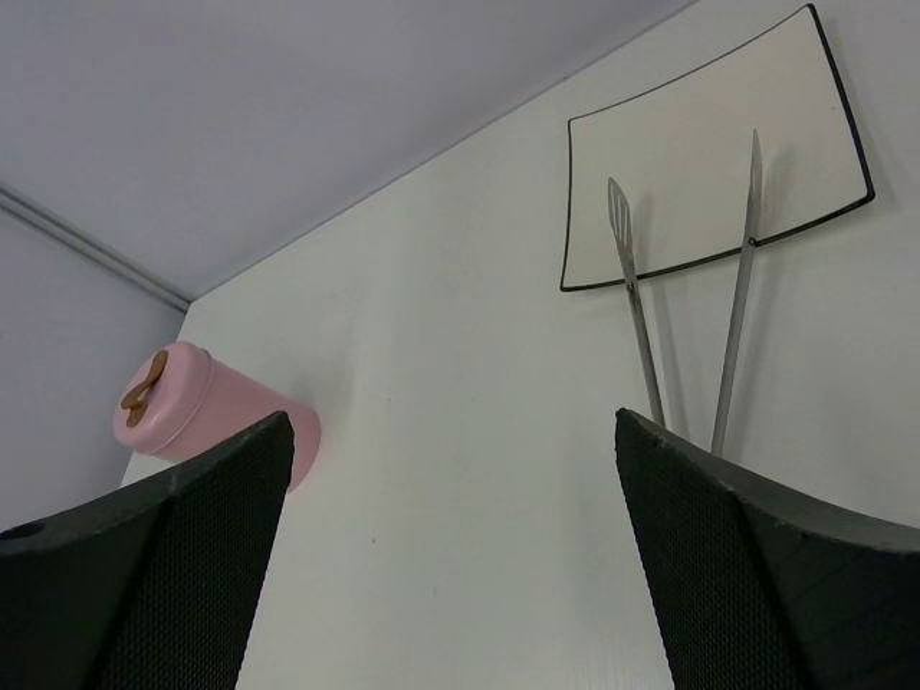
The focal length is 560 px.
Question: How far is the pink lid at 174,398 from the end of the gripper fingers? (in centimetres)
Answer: 40.2 centimetres

